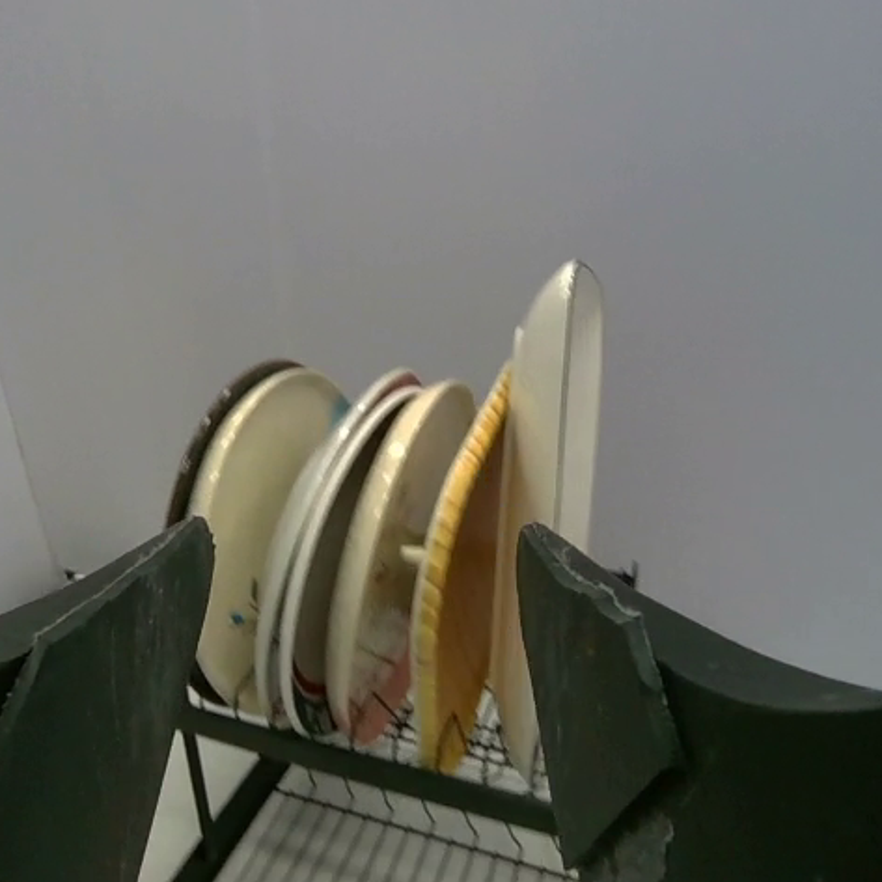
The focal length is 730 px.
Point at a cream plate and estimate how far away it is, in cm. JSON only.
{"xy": [323, 539], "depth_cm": 33.2}
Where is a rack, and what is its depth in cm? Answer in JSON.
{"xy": [330, 819], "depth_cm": 60.0}
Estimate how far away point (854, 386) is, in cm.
55.9
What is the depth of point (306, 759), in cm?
36.8
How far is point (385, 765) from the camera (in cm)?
35.2
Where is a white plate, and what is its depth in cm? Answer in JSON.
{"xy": [289, 411], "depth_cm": 42.2}
